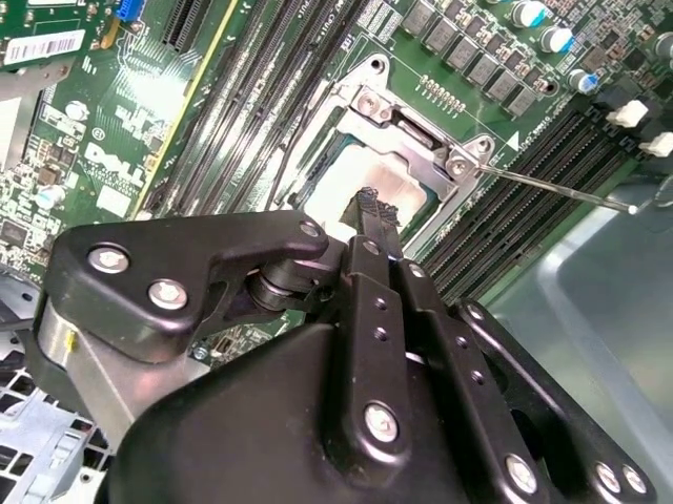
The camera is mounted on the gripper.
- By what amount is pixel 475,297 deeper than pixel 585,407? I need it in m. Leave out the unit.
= 0.065
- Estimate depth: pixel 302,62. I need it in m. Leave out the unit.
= 0.159
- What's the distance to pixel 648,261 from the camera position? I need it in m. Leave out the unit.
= 0.160
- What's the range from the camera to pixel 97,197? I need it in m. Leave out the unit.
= 0.192
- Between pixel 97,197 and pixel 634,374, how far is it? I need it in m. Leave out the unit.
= 0.229
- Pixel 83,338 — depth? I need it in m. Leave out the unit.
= 0.068
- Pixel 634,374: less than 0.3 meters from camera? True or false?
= True
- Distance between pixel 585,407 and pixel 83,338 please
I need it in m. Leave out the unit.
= 0.162
